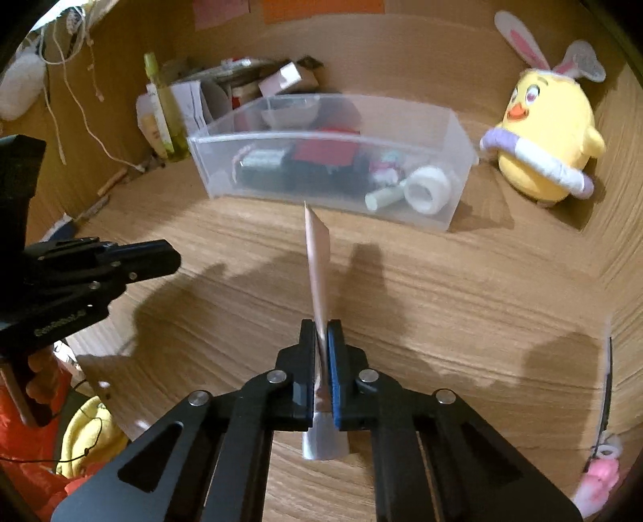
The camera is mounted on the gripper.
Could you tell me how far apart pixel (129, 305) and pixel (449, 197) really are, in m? 0.285 m.
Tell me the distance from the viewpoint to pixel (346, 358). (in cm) 9.0 cm.
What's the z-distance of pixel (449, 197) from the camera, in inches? 6.7 in.
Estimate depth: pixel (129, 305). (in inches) 6.8 in.
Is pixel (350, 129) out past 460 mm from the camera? No.
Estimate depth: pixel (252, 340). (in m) 0.149 m.
